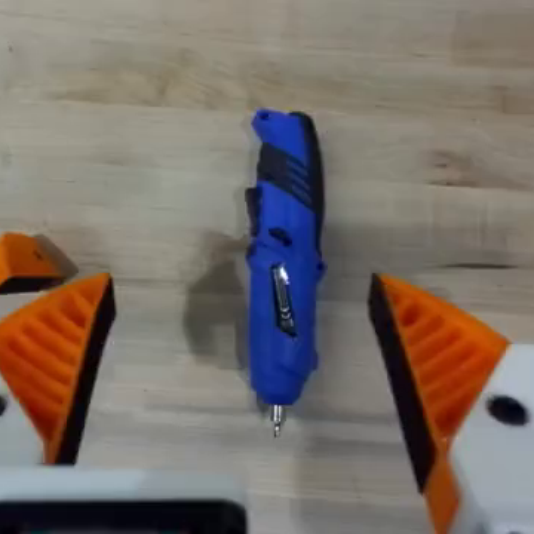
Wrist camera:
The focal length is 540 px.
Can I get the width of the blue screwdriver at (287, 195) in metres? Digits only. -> 0.052
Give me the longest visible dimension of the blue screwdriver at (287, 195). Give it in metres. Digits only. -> 0.201
